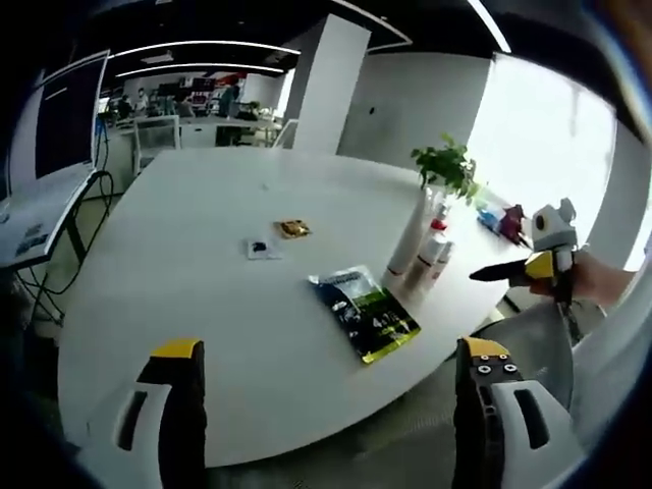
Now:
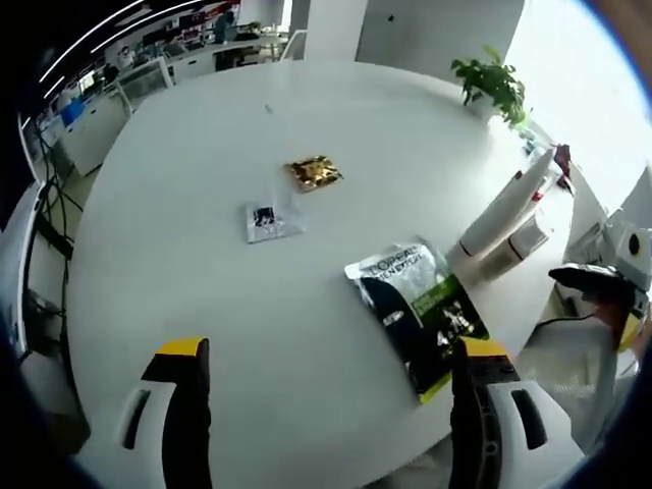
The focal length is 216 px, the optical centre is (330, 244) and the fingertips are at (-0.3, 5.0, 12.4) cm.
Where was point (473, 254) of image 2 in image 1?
[398, 273]
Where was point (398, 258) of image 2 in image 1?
[345, 275]
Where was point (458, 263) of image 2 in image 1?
[388, 280]
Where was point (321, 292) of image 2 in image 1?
[291, 293]
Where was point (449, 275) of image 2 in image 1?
[381, 287]
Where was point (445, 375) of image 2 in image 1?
[383, 348]
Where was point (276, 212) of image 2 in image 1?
[267, 245]
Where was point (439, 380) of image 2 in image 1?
[378, 351]
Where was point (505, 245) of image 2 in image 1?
[417, 259]
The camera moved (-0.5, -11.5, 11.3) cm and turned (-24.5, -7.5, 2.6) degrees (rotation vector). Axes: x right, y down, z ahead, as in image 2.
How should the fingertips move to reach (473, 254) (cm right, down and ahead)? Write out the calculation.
Match in image 1: (398, 273)
Lens distortion: large, but it has little effect on this depth
Corrected for the turn = (398, 273) rotated by (24.5, 7.5, -2.6) degrees = (434, 173)
Disparity in y = 173 - 254 = -81 px
Pixels from centre = 173 - 244 = -71 px
Depth = (focal length · move down - pixels from centre · move ahead) / disparity = (216 · (-11.5) - (-71) · 11.3) / (-81) = (-2484 - (-802.3)) / (-81) = -1681.7 / (-81) = 20.8 cm
Right of the camera ≈ 16.3 cm
Down from the camera ≈ 1.1 cm
From the fingertips = (right, down, depth) - fingertips = (16.3, 1.1, 20.8) - (-0.3, 5.0, 12.4) = (16.6, -3.9, 8.4) cm
Would closing now pinch that exact spot? no
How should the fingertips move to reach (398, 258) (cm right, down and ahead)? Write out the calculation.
Match in image 1: (345, 275)
Lens distortion: small
Corrected for the turn = (345, 275) rotated by (24.5, 7.5, -2.6) degrees = (375, 179)
Disparity in y = 179 - 258 = -79 px
Pixels from centre = 179 - 244 = -65 px
Depth = (focal length · move down - pixels from centre · move ahead) / disparity = (216 · (-11.5) - (-65) · 11.3) / (-79) = (-2484 - (-734.5)) / (-79) = -1749.5 / (-79) = 22.1 cm
Right of the camera ≈ 7.3 cm
Down from the camera ≈ 1.5 cm
From the fingertips = (right, down, depth) - fingertips = (7.3, 1.5, 22.1) - (-0.3, 5.0, 12.4) = (7.6, -3.5, 9.7) cm
Would closing now pinch that exact spot? no
